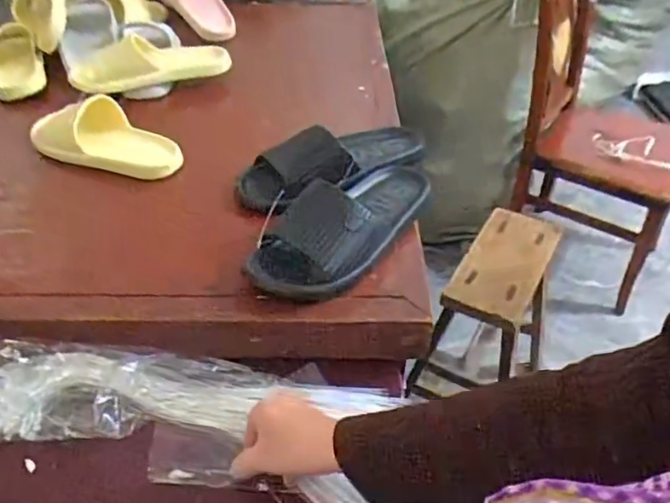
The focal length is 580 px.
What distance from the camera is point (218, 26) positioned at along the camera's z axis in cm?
111.0

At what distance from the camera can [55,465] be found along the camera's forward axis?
22.05 inches

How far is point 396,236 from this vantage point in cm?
68.1

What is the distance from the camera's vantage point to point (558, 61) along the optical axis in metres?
1.693

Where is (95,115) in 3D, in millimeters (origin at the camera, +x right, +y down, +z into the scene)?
(-330, -188, 800)

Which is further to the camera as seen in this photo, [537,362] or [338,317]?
[537,362]

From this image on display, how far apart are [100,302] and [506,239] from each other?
915 millimetres

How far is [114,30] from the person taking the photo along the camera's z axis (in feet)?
3.488

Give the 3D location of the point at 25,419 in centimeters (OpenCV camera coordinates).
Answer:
(-30.9, 16.7, 57.8)

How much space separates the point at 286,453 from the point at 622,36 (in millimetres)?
2658

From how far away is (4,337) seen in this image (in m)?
0.586

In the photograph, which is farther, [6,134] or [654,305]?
[654,305]

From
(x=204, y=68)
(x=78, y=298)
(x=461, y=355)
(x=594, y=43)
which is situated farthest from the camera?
(x=594, y=43)

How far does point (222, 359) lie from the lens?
0.627 metres

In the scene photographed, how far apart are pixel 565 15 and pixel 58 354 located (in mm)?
1508

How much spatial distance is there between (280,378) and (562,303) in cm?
138.1

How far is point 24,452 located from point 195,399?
169mm

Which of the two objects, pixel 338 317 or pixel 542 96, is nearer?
pixel 338 317

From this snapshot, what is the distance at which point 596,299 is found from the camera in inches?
71.99

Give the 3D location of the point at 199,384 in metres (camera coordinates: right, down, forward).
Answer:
(-0.143, 0.141, 0.611)

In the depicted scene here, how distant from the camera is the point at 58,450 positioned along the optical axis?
1.865 feet

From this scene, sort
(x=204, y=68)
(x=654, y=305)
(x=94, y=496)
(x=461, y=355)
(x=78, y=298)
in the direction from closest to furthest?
(x=94, y=496) → (x=78, y=298) → (x=204, y=68) → (x=461, y=355) → (x=654, y=305)

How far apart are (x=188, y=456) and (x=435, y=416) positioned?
10.76 inches
